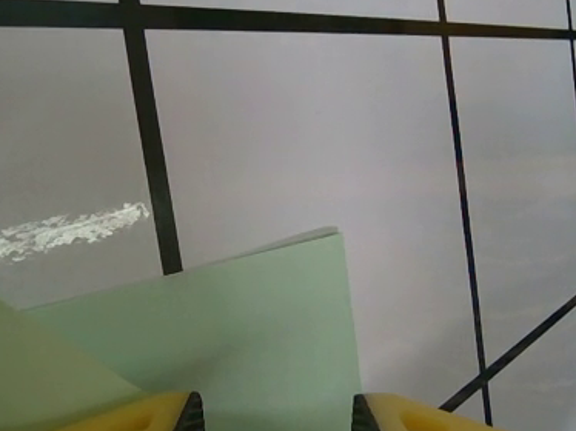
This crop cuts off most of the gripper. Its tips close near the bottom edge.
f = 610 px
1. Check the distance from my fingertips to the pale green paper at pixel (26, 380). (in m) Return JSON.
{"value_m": 0.037}
